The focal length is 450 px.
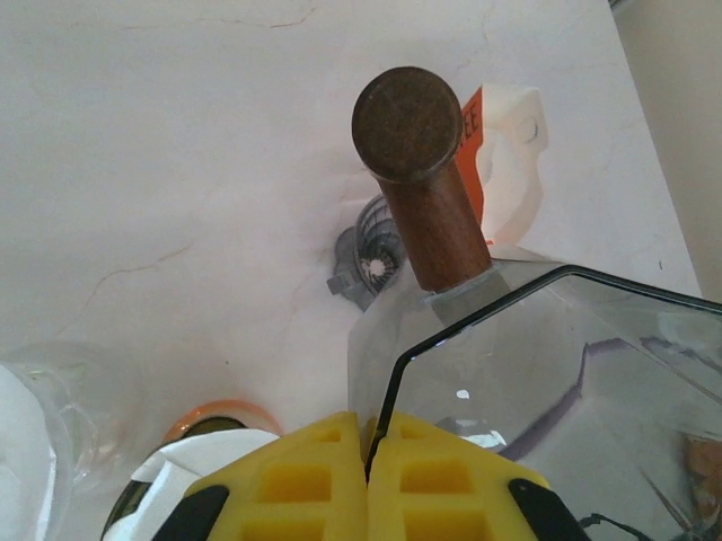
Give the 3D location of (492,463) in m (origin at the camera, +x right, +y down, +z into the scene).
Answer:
(0.020, 0.030, 0.069)

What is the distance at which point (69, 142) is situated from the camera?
0.364 meters

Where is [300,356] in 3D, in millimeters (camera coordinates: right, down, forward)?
(-55, 79, 402)

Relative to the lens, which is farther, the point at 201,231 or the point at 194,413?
the point at 201,231

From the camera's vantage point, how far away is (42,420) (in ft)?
0.545

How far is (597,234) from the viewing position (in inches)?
21.94

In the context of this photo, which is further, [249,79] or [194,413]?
[249,79]

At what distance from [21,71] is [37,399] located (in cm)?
32.6

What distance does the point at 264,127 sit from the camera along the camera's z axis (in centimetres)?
42.6

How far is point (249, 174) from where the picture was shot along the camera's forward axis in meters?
0.413

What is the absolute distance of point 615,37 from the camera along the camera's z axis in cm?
63.7

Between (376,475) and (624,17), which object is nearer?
(376,475)

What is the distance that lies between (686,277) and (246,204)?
58.9 centimetres

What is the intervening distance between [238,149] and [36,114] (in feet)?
0.529

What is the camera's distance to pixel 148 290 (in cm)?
36.7

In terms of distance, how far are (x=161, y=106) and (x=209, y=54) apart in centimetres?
7.1

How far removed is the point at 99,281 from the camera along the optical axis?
1.167ft

